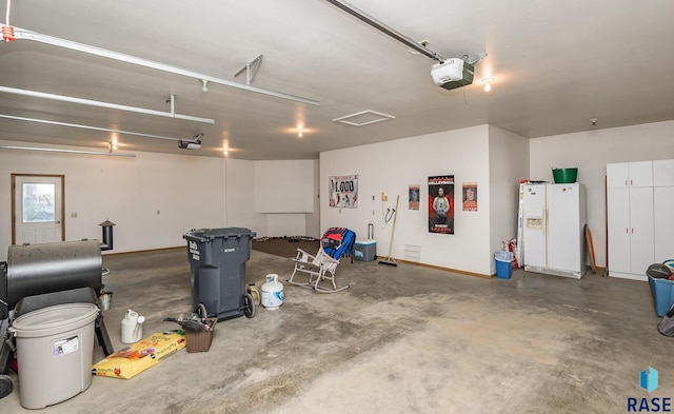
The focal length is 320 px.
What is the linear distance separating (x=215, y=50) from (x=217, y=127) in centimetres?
353

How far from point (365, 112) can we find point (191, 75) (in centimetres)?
284

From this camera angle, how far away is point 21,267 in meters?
2.92

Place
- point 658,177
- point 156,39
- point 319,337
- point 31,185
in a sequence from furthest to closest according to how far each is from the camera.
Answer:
1. point 31,185
2. point 658,177
3. point 319,337
4. point 156,39

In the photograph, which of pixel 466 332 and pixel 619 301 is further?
pixel 619 301

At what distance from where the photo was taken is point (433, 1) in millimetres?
2299

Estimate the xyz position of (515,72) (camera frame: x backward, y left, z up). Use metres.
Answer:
(-3.55, -1.98, 1.50)

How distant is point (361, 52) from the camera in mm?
3068

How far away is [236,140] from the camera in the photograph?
25.3 ft

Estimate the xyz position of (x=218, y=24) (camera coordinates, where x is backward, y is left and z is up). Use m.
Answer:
(-2.61, 0.97, 1.48)

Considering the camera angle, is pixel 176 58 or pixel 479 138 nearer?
pixel 176 58

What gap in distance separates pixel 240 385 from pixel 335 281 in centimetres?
333

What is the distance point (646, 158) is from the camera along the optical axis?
6027 mm

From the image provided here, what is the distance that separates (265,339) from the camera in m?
3.48

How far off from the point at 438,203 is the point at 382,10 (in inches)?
191

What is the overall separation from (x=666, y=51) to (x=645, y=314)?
10.3ft

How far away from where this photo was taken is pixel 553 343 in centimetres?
331

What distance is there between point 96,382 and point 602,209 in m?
8.51

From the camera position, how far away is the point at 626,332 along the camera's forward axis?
3.57 metres

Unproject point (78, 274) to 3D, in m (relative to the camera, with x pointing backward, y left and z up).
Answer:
(-3.21, 2.59, -0.68)

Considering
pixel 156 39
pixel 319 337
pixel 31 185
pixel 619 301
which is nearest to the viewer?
pixel 156 39

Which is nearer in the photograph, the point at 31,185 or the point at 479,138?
the point at 479,138

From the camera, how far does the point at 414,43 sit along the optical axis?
8.84 ft
